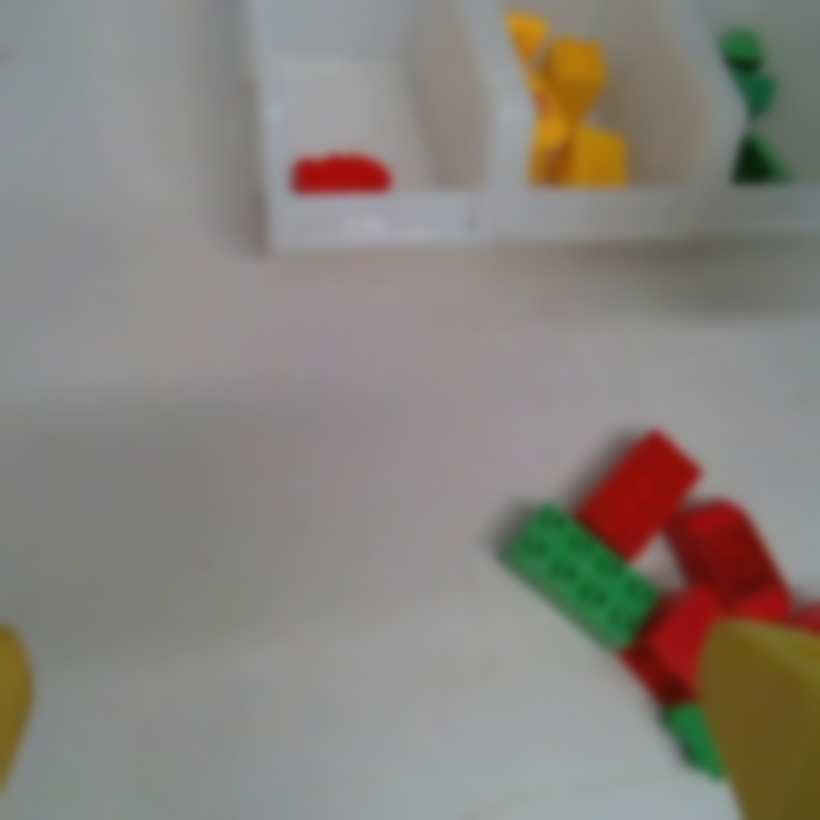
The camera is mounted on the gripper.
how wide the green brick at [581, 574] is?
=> ~1.4 in
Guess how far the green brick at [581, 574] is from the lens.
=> ~11.5 in
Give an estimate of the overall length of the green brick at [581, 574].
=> ~2.5 in
